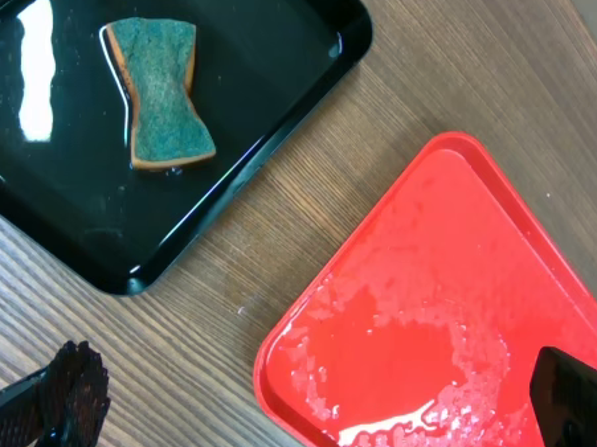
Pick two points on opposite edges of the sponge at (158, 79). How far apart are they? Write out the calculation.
Real span ≈ 9.1 cm
Edges: (149, 20), (173, 165)
Apparent span = √((173 − 149)² + (165 − 20)²) = 147 px
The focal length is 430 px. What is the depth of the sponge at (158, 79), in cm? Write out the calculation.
Depth = focal length × real span / apparent span = 430 × 9.1 / 147 = 26.6 cm
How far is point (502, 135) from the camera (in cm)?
43.0
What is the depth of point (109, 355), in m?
0.298
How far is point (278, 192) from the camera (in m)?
0.340
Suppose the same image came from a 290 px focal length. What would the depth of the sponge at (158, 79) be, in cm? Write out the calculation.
Depth = focal length × real span / apparent span = 290 × 9.1 / 147 = 18.0 cm
